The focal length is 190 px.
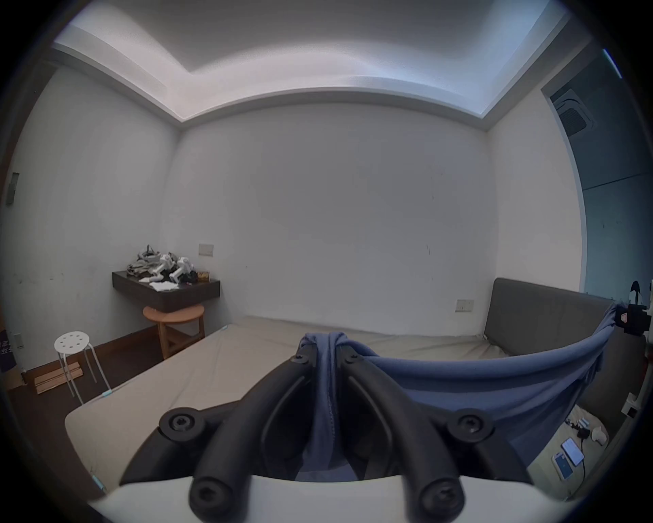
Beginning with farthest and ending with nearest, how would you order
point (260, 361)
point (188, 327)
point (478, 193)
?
1. point (188, 327)
2. point (478, 193)
3. point (260, 361)

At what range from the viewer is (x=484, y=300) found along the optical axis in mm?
1228

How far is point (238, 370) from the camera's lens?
744 mm

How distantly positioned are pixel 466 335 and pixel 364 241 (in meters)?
1.157

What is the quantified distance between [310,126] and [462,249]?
1551 millimetres

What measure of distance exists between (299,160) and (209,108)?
4.002ft

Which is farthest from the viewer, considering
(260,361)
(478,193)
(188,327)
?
(188,327)

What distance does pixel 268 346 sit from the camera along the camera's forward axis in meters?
1.015

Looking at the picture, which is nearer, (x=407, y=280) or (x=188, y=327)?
(x=407, y=280)

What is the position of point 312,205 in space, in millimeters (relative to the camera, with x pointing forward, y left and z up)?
(1366, 107, 411)

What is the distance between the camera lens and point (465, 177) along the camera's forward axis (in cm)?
121.1

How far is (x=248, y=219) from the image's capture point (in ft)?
4.692

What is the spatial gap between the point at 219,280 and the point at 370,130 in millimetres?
1751

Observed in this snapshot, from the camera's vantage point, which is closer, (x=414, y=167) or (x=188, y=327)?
(x=414, y=167)

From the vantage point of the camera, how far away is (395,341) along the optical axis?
1.209m

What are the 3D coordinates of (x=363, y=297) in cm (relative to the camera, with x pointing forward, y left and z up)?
(135.2, -26.2, -25.3)

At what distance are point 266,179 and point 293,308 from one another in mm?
1028

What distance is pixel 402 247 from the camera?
1.306m

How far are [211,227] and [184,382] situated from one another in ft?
4.248

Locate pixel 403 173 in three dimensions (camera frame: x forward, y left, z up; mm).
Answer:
(1276, -576, 663)

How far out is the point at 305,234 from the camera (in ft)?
4.533

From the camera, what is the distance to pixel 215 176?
4.774ft

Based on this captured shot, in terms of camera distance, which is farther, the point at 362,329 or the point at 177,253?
the point at 177,253
